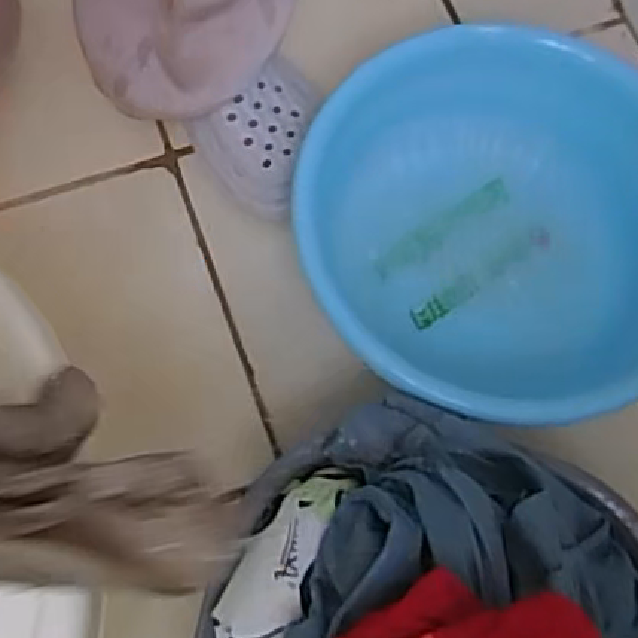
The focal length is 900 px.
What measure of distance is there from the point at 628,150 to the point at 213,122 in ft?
1.09

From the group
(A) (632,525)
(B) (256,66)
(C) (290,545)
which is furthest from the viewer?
(B) (256,66)

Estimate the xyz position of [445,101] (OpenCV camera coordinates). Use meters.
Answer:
(0.106, -0.184, 0.769)

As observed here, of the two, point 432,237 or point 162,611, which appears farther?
point 432,237

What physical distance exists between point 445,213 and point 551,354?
0.15 metres

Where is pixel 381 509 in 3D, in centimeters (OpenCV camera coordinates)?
(3.5, 10.8, 51.9)

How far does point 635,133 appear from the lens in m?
0.73

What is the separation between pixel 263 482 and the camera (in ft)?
1.98

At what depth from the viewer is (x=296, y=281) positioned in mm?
778

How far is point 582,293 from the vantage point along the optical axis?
2.388ft

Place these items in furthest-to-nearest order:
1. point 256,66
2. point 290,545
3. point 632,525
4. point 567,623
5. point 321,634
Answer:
1. point 256,66
2. point 632,525
3. point 290,545
4. point 321,634
5. point 567,623

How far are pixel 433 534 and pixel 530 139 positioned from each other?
1.307 feet

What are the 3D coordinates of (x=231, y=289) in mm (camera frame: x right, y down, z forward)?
(-76, -26, 770)

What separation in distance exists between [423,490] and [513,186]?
34.9 centimetres

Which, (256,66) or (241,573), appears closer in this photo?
(241,573)

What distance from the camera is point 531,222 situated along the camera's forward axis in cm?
77.1

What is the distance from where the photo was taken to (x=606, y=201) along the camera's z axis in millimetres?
740

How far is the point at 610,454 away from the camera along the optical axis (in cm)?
77.3

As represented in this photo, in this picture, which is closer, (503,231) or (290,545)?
(290,545)

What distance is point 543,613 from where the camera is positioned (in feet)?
1.40

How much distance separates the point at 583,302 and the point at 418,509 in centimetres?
28.7

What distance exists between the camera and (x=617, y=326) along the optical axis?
0.70m

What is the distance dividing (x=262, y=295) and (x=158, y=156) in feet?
0.51
